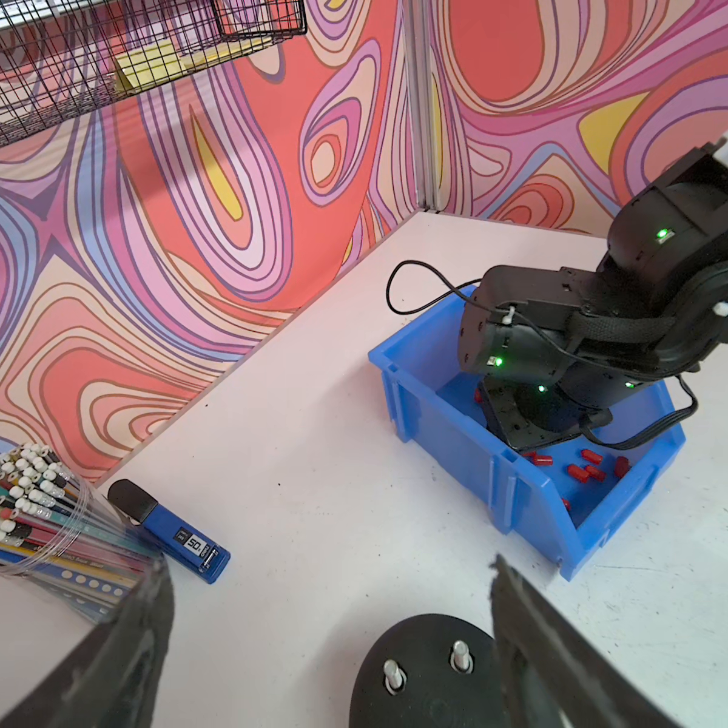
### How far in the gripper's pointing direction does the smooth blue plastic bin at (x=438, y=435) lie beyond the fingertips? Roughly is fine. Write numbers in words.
Two hundred seventy-five millimetres

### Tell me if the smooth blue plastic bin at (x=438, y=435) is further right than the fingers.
Yes

